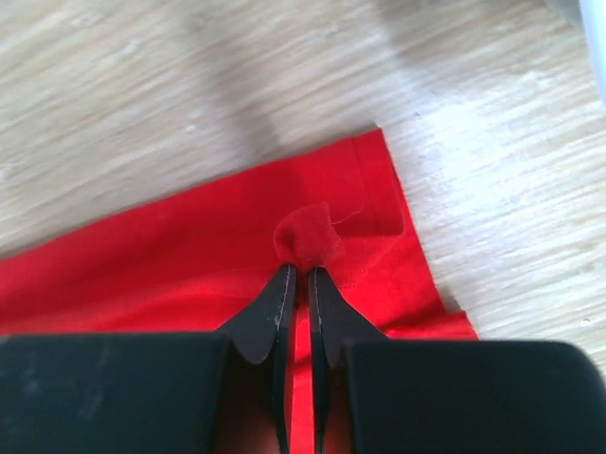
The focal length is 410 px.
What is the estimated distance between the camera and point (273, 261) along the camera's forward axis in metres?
0.205

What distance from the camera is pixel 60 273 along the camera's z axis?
221mm

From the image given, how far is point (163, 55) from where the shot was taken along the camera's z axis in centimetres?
18.0

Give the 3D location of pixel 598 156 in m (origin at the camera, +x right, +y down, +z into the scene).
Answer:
(0.138, -0.033, 0.188)

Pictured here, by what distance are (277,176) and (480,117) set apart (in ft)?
0.316

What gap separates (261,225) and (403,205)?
0.229ft

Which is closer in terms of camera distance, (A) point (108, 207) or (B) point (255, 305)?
(B) point (255, 305)

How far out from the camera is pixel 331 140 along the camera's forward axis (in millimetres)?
191

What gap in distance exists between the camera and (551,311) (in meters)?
0.222

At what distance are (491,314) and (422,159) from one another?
3.88 inches

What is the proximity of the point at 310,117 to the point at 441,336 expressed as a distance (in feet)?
0.446

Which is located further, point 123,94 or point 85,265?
point 85,265

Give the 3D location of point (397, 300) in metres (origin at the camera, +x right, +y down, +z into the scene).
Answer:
(0.050, 0.039, 0.220)

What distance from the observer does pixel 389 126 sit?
18.7cm

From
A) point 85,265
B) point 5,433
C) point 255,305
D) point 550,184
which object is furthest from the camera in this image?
point 85,265

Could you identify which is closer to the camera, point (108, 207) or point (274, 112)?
point (274, 112)

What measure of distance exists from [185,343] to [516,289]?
0.221 metres

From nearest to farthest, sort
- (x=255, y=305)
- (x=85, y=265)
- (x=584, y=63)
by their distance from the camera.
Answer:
(x=255, y=305)
(x=584, y=63)
(x=85, y=265)

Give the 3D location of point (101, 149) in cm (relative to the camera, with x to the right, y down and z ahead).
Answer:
(-9.6, -3.7, 19.7)

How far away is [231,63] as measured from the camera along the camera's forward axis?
18.0cm

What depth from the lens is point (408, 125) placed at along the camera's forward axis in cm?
18.7

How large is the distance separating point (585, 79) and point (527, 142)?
0.111ft

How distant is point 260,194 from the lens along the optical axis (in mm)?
199
